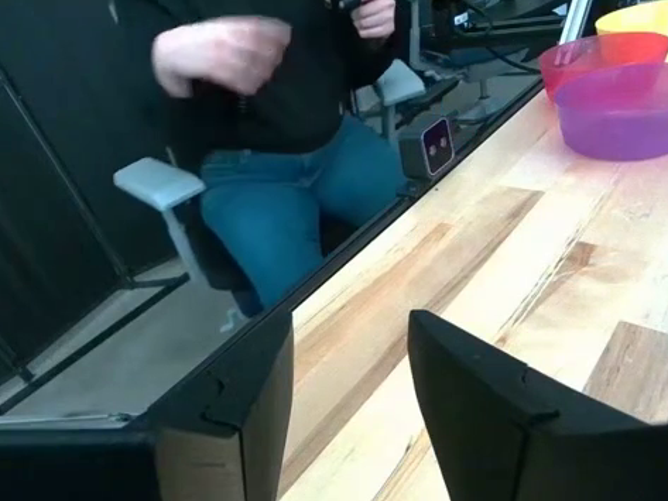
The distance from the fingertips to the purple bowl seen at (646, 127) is 372 millimetres.
